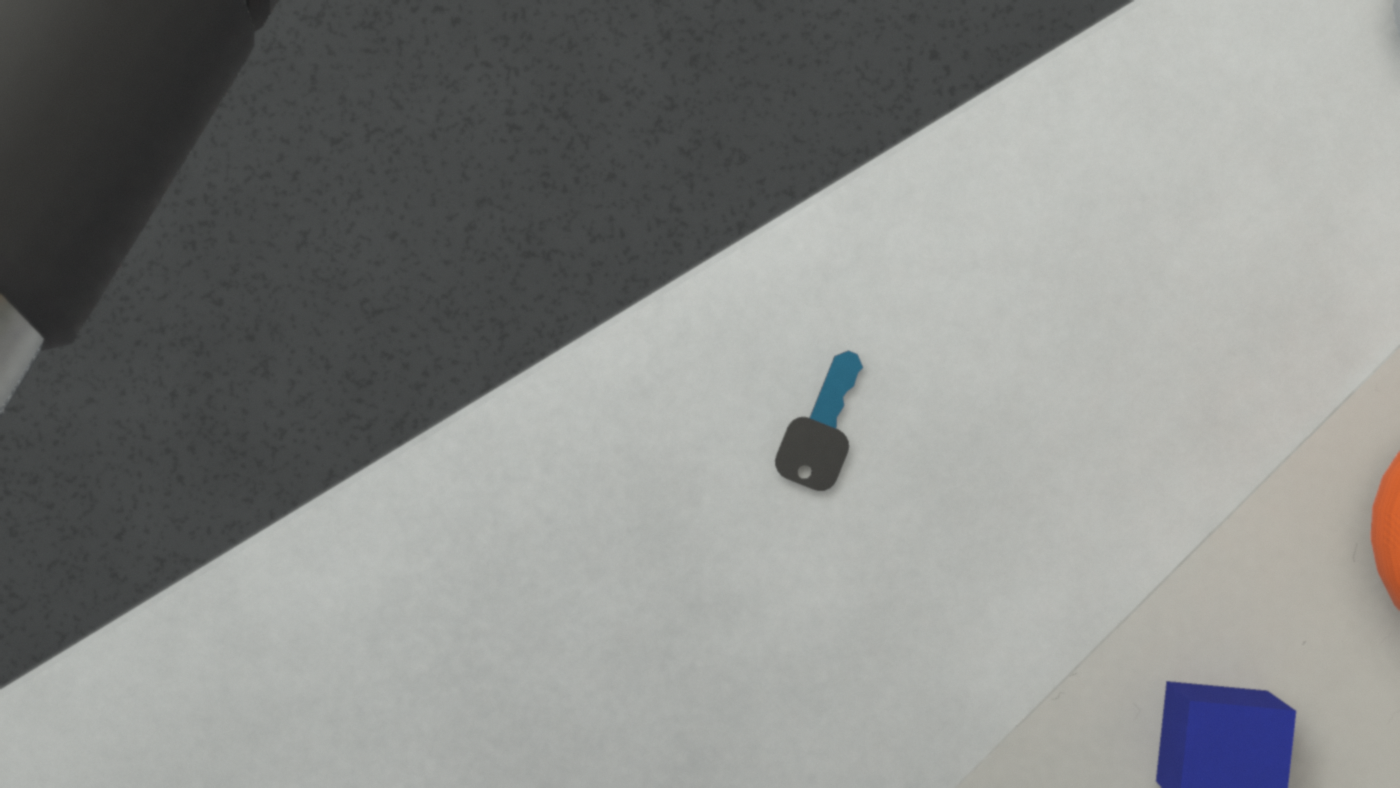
Which is farther away in this picture, the spot at pixel (241, 89) or the spot at pixel (1196, 23)?
(A) the spot at pixel (241, 89)
(B) the spot at pixel (1196, 23)
=> (A) the spot at pixel (241, 89)
How far away does the key at (820, 430) sit from the point where this was shot?
(A) 1126 millimeters
(B) 597 millimeters
=> (B) 597 millimeters
Give me the range from the camera to the spot at pixel (701, 219).
(A) 1832 millimeters
(B) 1293 millimeters
(C) 3680 millimeters
(D) 2597 millimeters
=> (B) 1293 millimeters
Give me the depth of the spot at pixel (933, 10).
(A) 491 millimeters
(B) 795 millimeters
(C) 303 millimeters
(D) 1287 millimeters
=> (D) 1287 millimeters
Is the spot at pixel (601, 151) more in the foreground than the spot at pixel (1178, 162)?
(A) No
(B) Yes
=> (A) No
depth from camera for the spot at pixel (1229, 722)
(A) 75 millimeters
(B) 148 millimeters
(C) 573 millimeters
(D) 291 millimeters
=> (C) 573 millimeters
